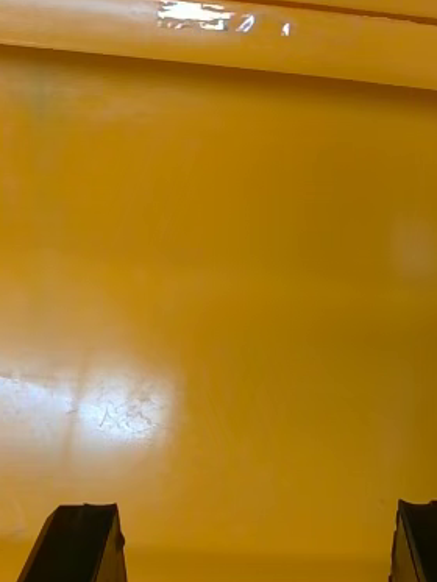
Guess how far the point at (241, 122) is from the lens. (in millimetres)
Around 211mm.
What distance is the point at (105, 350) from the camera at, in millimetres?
253mm from the camera.
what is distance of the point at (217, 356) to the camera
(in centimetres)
I'd say 25.3cm.
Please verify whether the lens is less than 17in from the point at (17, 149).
Yes
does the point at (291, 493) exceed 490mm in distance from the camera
No
